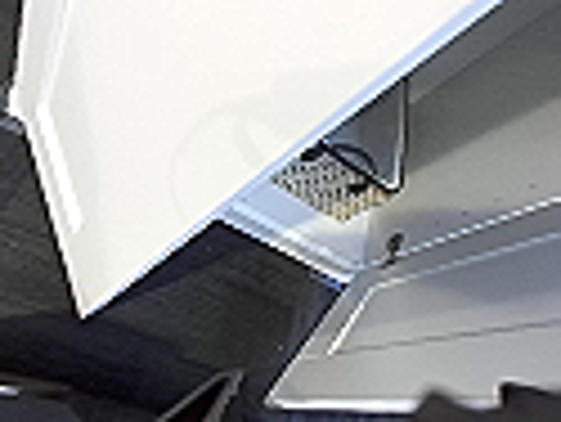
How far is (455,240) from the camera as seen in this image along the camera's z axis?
0.769 m

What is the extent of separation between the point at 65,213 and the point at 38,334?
0.199 m

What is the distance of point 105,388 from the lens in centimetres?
65.1

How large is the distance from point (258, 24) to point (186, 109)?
0.094m

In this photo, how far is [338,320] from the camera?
829 millimetres

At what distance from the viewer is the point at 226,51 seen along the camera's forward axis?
245 millimetres

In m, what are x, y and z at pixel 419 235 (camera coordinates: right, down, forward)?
(0.303, 0.054, 0.865)

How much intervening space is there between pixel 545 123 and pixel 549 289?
1.261 ft

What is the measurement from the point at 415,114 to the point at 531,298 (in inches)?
28.63

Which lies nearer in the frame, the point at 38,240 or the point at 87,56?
the point at 87,56

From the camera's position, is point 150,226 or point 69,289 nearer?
point 150,226

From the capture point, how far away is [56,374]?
0.620 metres

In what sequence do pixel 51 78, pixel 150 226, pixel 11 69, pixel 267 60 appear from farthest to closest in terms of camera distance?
pixel 11 69, pixel 51 78, pixel 150 226, pixel 267 60

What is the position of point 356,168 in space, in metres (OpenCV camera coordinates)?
(0.152, -0.084, 0.799)

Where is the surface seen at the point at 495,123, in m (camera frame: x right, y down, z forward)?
(0.456, -0.185, 0.840)

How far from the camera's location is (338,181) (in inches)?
33.65

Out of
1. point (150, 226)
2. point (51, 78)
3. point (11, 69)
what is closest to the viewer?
point (150, 226)

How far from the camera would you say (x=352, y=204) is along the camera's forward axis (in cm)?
91.0

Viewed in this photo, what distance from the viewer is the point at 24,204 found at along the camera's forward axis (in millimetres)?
677

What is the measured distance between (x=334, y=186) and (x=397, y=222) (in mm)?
199

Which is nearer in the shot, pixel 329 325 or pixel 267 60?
pixel 267 60

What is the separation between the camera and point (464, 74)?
1.018m

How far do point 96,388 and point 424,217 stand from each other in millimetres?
708
